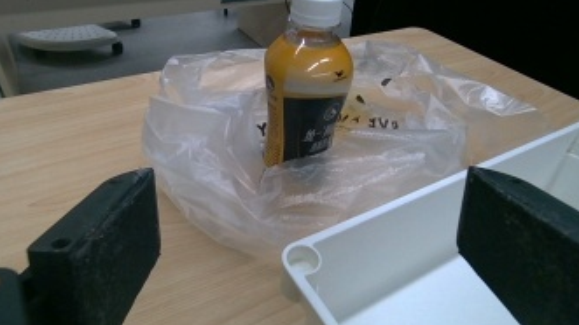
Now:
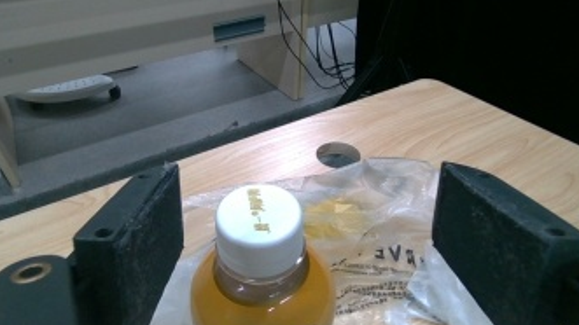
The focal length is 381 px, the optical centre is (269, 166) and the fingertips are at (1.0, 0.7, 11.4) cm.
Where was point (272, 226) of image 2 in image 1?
out of view
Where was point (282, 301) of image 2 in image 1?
[325, 50]
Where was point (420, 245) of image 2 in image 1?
[402, 117]
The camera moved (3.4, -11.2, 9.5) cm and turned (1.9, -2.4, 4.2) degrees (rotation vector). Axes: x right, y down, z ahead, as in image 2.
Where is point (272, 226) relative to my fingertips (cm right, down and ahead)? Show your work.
In image 1: out of view, so can't triangulate
Depth by eye ≈ 12.2 cm
Right of the camera = (x − centre x) × depth ÷ focal length = (272 − 269) × 12.2 ÷ 381 = 0.1 cm
Down from the camera = (y − centre y) × depth ÷ focal length = (226 − 166) × 12.2 ÷ 381 = 1.9 cm
From the fingertips = (right, down, depth) − fingertips = (0.1, 1.9, 12.2) − (1.0, 0.7, 11.4) = (-0.9, 1.2, 0.8) cm
If I closed now, would that point be between the fingertips? maybe
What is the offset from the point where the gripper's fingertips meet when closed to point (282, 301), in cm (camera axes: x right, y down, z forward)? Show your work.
In image 1: (325, 50)
Lens distortion: small
Corrected for the turn = (325, 50) rotated by (-1.9, 2.4, -4.2) degrees = (333, 59)
Disparity in y = 59 − 301 = -242 px
Pixels from centre = 59 − 166 = -107 px
Depth = (focal length × move down − pixels from centre × move ahead) ÷ disparity = (381 × (-11.2) − (-107) × 9.5) ÷ (-242) = (-4267.2 − (-1016.5)) ÷ (-242) = -3250.7 ÷ (-242) = 13.4 cm
Right of the camera = (x − centre x) × depth ÷ focal length = (282 − 269) × 13.4 ÷ 381 = 0.5 cm
Down from the camera = (y − centre y) × depth ÷ focal length = (301 − 166) × 13.4 ÷ 381 = 4.7 cm
From the fingertips = (right, down, depth) − fingertips = (0.5, 4.7, 13.4) − (1.0, 0.7, 11.4) = (-0.5, 4.0, 2.0) cm
If I closed now, would that point be between the fingertips? no
